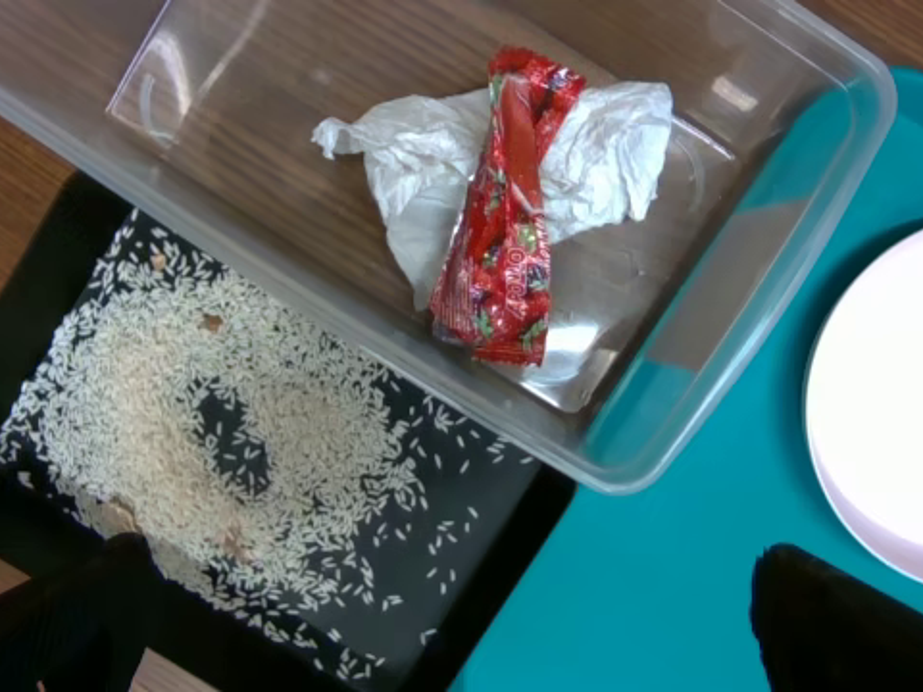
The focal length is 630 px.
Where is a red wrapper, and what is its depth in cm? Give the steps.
Position in the image: (491, 289)
Edge pixels: (482, 358), (528, 50)
Size in the image = √((528 - 482)² + (358 - 50)²) = 311 px
True size ≈ 13.3 cm
Depth = focal length · true size / size in the image = 630 · 13.3 / 311 = 26.9 cm
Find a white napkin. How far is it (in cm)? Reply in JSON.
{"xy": [420, 135], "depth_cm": 26.0}
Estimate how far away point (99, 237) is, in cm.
30.8
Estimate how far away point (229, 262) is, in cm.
22.9
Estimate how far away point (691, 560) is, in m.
0.32
